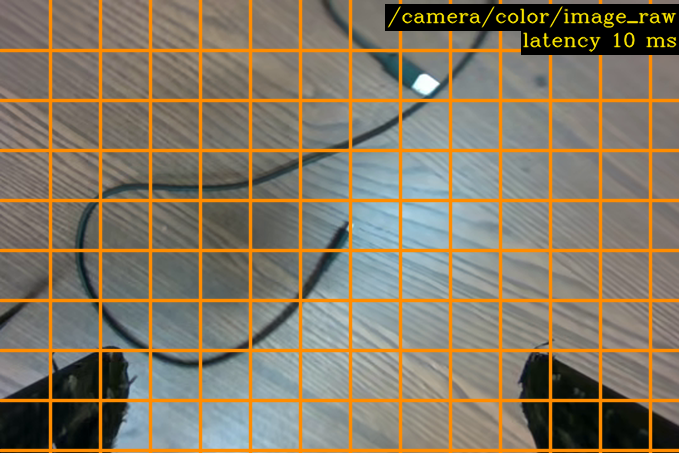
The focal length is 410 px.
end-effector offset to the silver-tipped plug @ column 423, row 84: right: 68 mm, up: 34 mm, forward: 244 mm
